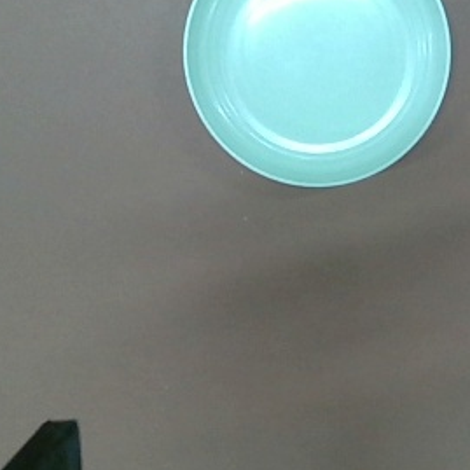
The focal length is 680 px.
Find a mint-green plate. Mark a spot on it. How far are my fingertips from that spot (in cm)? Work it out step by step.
Where the fingertips would meet: at (282, 434), depth ~ 16.4 cm
Mint-green plate: at (317, 44), depth ~ 51.5 cm
Forward = object depth - fingertip depth = 51.5 - 16.4 = 35.1 cm
Right of the fingertips ~ 0.4 cm
Down from the fingertips ~ -16.4 cm
Total distance = sqrt(forward**2 + right**2 + down**2) = sqrt(35.1**2 + 0.4**2 + (-16.4)**2) = 38.7 cm
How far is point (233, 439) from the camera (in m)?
0.590
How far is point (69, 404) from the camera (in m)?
0.581
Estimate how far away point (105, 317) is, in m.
0.565
